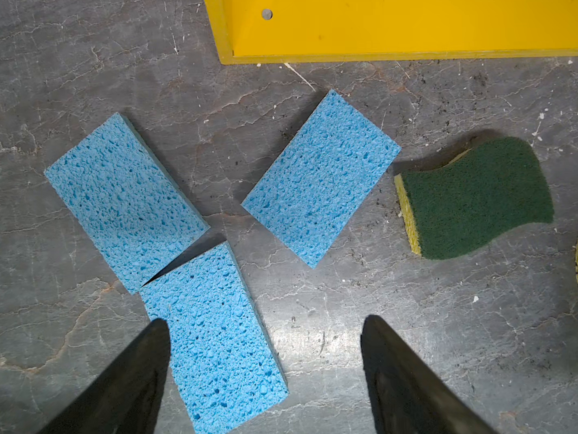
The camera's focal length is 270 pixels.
**Question:** Length of the green-topped sponge at (463, 202) (longest side)?
**Answer:** Approximately 114 mm.

